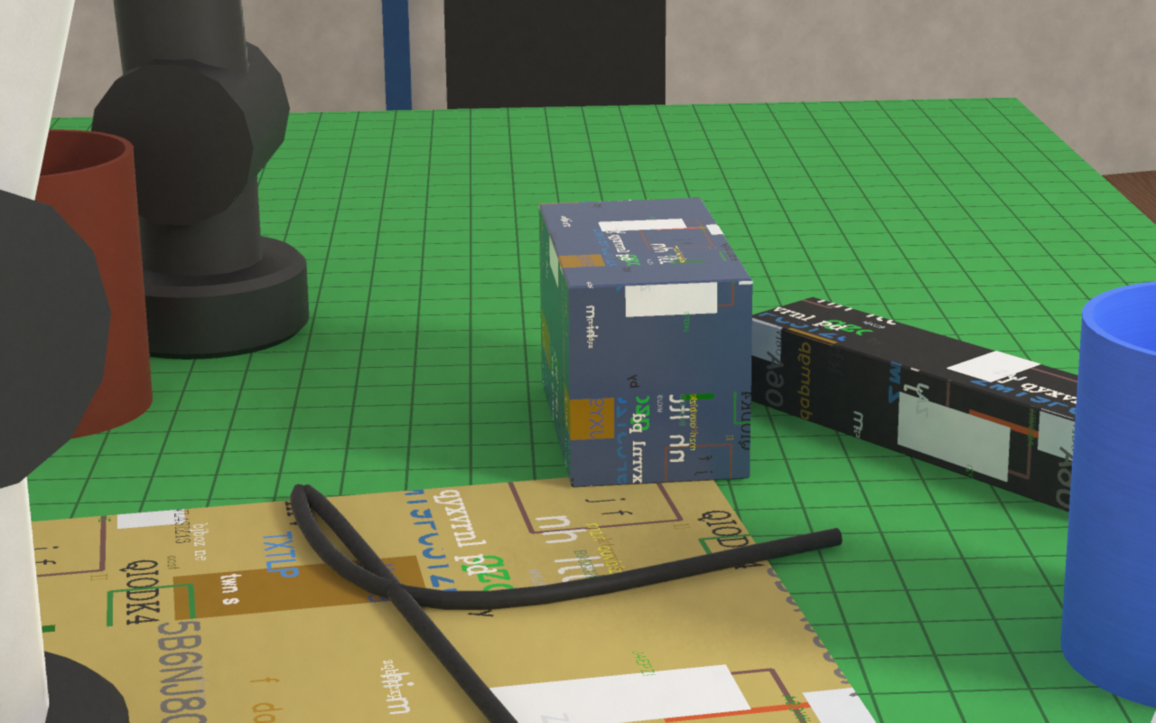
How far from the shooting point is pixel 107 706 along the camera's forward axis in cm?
62.1

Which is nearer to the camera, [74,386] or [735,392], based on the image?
[74,386]

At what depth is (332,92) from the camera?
347.2 cm

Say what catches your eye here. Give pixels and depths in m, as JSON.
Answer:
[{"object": "box", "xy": [645, 342], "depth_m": 0.845}]

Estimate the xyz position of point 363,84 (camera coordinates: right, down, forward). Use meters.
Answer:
(-0.337, -0.435, 3.483)

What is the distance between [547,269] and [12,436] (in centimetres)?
38.9

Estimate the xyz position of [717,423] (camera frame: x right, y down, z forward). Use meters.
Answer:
(0.054, 0.024, 0.859)

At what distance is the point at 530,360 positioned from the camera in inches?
39.80

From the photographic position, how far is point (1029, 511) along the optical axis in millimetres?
837

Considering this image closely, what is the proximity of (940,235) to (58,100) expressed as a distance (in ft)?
7.824

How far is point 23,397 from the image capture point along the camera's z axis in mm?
559

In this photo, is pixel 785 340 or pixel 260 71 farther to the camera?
pixel 260 71

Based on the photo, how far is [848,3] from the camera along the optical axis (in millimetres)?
3688

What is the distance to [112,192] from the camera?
90.9 cm

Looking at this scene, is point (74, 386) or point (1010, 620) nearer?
point (74, 386)

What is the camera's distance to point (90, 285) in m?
0.566

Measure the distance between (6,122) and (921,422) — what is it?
440 mm

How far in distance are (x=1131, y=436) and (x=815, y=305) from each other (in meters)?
0.301
